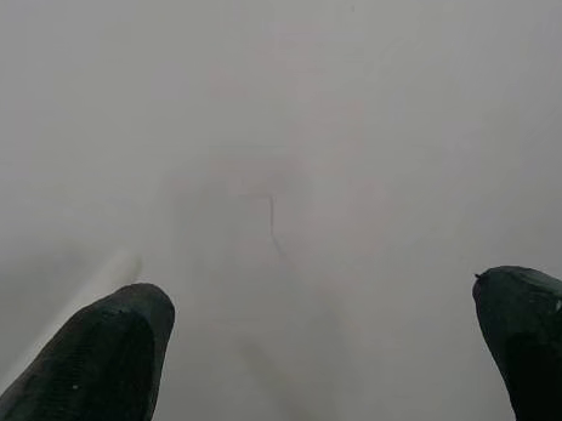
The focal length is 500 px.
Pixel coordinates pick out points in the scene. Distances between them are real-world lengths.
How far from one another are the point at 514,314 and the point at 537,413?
0.053 ft

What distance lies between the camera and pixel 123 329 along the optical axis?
0.258ft

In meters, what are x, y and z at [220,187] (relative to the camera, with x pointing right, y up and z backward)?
(-0.049, 0.018, -0.401)

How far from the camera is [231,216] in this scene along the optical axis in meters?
0.410

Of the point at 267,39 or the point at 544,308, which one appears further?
the point at 267,39

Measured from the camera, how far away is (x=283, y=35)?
1.187 ft

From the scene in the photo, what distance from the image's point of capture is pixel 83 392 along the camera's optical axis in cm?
6.6

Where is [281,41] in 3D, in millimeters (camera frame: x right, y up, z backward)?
(0, 122, -363)

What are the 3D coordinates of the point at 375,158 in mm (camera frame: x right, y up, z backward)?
(75, 41, -392)

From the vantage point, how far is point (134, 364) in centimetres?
7.8

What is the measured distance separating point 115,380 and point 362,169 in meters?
0.340

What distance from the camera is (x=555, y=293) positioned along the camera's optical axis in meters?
0.076

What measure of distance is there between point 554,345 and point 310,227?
0.342 meters

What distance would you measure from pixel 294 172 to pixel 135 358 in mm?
325

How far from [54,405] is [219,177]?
340mm

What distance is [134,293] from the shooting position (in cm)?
9.1

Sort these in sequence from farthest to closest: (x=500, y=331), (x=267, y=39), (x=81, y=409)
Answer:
(x=267, y=39)
(x=500, y=331)
(x=81, y=409)

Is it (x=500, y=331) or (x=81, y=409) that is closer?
(x=81, y=409)

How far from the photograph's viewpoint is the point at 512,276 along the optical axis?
8.7 centimetres

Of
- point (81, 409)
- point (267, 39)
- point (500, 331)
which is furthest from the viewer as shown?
point (267, 39)

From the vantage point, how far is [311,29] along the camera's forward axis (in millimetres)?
360
